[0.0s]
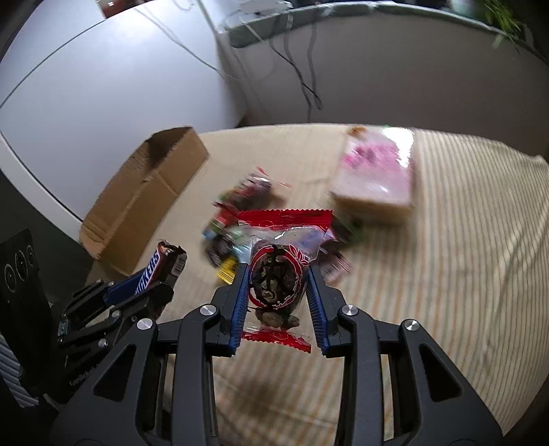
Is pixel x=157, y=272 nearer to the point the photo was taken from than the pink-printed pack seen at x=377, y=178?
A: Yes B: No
A
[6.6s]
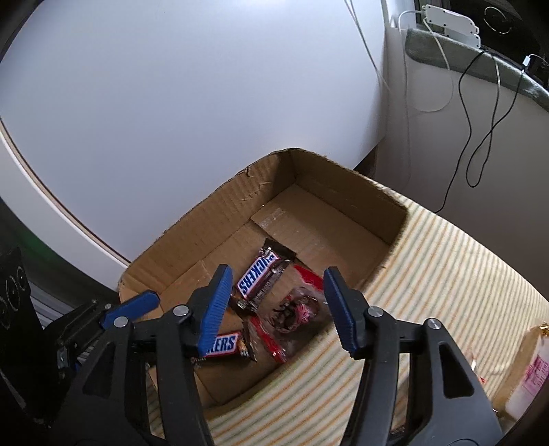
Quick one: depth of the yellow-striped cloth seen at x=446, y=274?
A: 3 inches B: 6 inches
B
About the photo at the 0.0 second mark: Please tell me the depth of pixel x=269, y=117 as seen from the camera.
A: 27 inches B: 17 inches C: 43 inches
A
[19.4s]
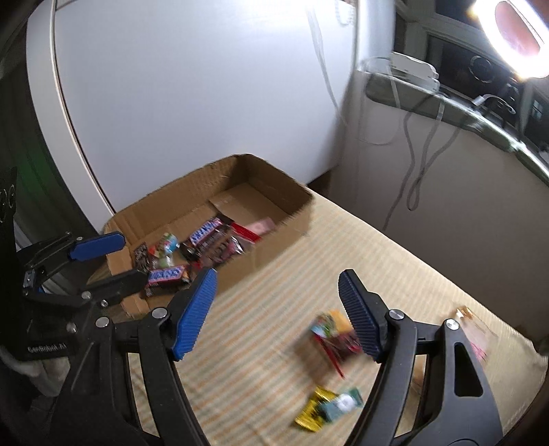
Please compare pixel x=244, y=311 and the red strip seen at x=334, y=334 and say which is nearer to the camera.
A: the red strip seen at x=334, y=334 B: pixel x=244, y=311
A
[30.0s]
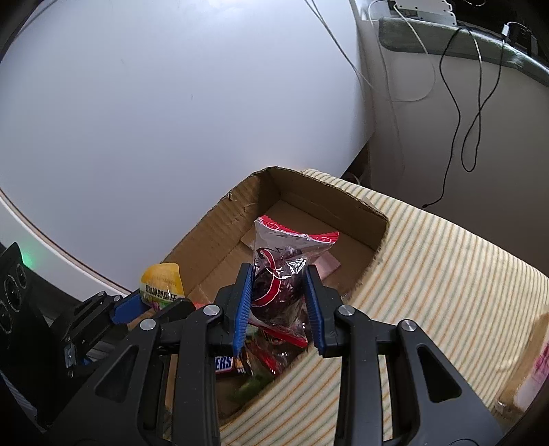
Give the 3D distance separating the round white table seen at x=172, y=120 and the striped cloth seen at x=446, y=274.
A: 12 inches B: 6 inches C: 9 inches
A
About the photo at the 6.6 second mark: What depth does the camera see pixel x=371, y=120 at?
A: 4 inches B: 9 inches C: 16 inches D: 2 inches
C
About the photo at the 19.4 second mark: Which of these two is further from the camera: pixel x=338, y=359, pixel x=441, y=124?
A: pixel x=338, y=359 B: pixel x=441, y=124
B
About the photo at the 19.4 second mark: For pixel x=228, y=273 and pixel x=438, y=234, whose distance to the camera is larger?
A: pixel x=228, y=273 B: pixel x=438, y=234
B
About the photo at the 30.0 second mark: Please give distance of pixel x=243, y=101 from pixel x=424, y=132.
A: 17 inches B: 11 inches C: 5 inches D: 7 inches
A
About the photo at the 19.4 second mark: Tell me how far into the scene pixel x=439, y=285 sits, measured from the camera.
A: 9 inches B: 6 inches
A
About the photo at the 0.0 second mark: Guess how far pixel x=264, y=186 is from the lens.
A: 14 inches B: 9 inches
B
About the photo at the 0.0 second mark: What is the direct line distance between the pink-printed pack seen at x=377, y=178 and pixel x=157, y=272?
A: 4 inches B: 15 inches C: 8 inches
C
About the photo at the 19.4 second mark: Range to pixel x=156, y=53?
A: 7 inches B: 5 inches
A
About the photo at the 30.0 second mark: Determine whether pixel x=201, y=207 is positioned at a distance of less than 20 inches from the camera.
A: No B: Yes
B
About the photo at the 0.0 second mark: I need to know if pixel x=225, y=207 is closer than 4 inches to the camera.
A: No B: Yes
A
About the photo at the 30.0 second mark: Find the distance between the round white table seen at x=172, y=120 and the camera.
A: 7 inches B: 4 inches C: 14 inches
A
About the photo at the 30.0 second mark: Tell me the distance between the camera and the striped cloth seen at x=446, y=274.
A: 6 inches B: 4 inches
A
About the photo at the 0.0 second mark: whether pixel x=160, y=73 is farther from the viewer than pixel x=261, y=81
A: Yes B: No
B
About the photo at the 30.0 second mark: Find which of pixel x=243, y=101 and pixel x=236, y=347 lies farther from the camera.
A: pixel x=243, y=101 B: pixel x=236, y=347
A
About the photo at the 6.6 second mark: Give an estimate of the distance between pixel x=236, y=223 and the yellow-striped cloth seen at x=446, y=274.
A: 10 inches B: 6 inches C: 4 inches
A
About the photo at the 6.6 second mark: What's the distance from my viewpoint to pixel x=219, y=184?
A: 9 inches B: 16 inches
A
